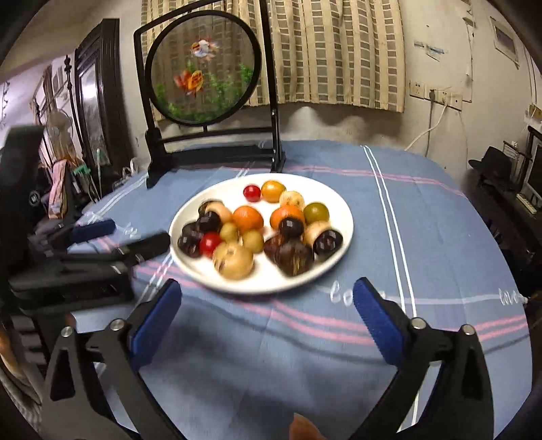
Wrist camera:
Query: The spot at pixel (372, 176) — depth? Round it. Tell me briefly.
Result: 0.38 m or so.
Query: What is the direct line distance between the spot at pixel (225, 274) and the spot at pixel (248, 234)? Round it. Tell me briefly.
Result: Around 0.06 m, point to point.
Query: Judging from the image, how far is the spot at pixel (310, 214) from the spot at pixel (143, 72)? Round it. Tell me briefly.
Result: Approximately 0.54 m.
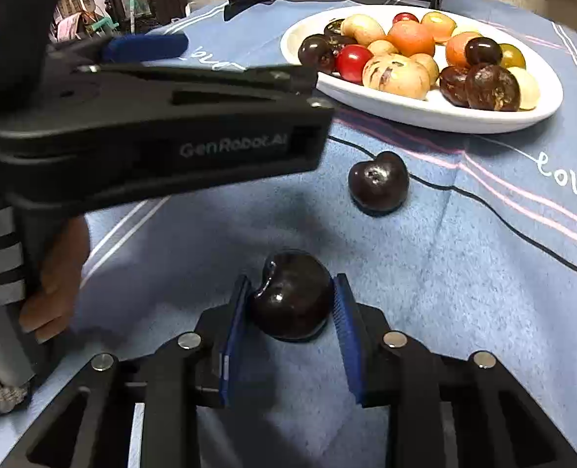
Query: The spot at pixel (122, 2) — depth? Round it. Tell me briefly.
Result: 1.18 m or so.
Query: What is the direct line distance between the spot at pixel (465, 238) and the spot at pixel (383, 245)? Round it. Tell me briefly.
Result: Around 0.04 m, point to point.
Query: Judging from the image, how far is the spot at pixel (385, 0) from the spot at pixel (159, 235)? Round it. Tell me briefly.
Result: Approximately 0.51 m.
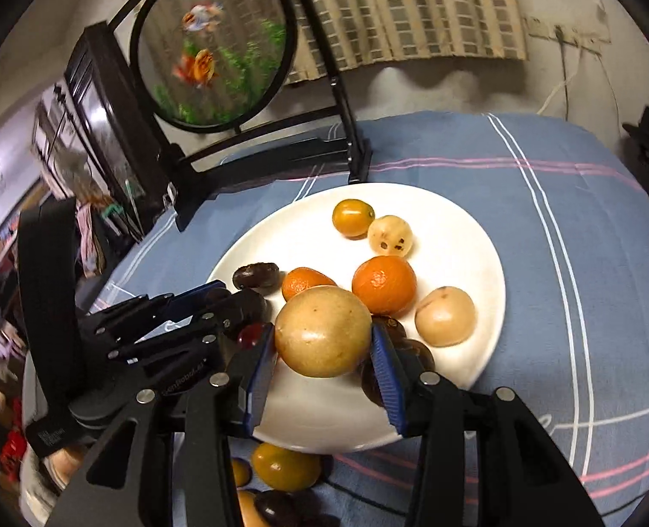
Query: The spot at pixel (284, 54) — depth? Round it. Tell me briefly.
Result: 0.26 m or so.
Query: What is the direct line distance between the spot at pixel (195, 282) and the spot at pixel (228, 97)? Round it. Tell me briefly.
Result: Around 0.27 m, point to point.
Query: Judging from the image, how far is the spot at pixel (267, 305) from the spot at pixel (291, 405)? Round it. Tell me briefly.
Result: Approximately 0.10 m.
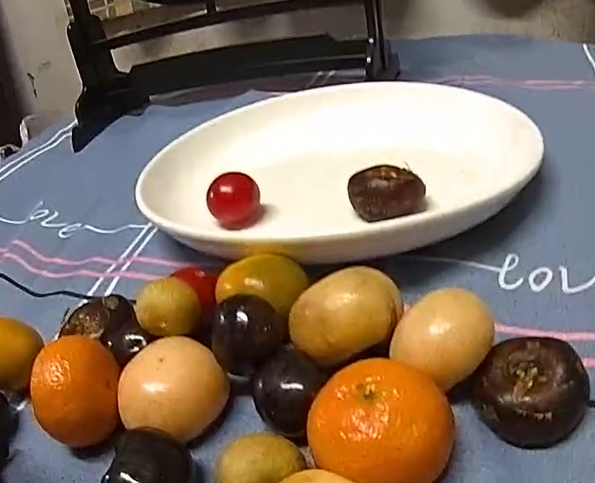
Query: The spot at pixel (21, 238) — depth? Round it. Tell me briefly.
Result: 0.39 m or so.
Query: What is the direct line distance between the spot at pixel (336, 480) and the spot at pixel (74, 290)? Round it. Tell me briefly.
Result: Around 0.23 m, point to point.
Query: Judging from the image, how far is the spot at pixel (165, 168) from the spot at pixel (21, 238)? Round it. Tell me briefly.
Result: Approximately 0.14 m.
